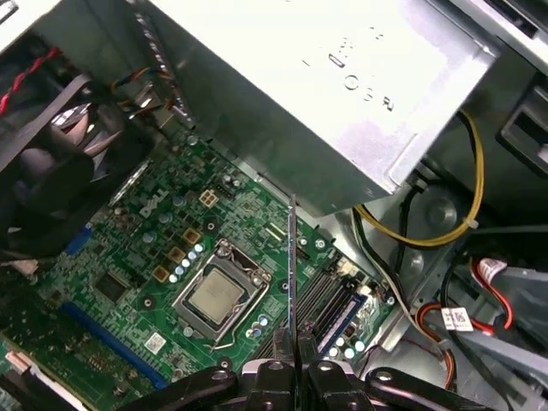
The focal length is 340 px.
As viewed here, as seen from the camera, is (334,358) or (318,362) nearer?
(318,362)

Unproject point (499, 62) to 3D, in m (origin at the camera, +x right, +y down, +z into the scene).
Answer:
(0.112, -0.073, 0.165)

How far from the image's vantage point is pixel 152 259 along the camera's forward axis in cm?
26.1

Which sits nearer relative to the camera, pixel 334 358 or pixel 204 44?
pixel 204 44

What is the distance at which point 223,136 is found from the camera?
0.258 meters

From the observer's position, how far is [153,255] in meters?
0.261

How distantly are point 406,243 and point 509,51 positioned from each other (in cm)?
12.9

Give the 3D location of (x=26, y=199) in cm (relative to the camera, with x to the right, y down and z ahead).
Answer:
(-11.2, -0.5, 15.3)

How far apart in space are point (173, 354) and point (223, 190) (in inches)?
5.13

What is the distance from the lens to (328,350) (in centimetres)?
25.5

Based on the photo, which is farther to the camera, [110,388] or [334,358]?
[334,358]

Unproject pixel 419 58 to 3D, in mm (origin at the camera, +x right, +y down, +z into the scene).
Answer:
(61, -63, 139)

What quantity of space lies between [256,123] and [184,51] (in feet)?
0.155

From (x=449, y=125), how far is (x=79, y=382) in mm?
280

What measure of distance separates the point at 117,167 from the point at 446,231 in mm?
264

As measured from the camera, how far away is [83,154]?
6.50 inches

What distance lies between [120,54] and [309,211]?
166 millimetres

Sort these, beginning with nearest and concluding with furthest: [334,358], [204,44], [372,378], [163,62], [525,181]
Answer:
[372,378] → [204,44] → [163,62] → [525,181] → [334,358]

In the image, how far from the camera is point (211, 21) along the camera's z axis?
13.4 cm

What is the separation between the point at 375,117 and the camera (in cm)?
13.6

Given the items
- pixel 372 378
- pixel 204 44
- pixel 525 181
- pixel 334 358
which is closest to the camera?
pixel 372 378

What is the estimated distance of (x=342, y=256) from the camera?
0.864 ft

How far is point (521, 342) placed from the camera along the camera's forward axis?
28.2 centimetres
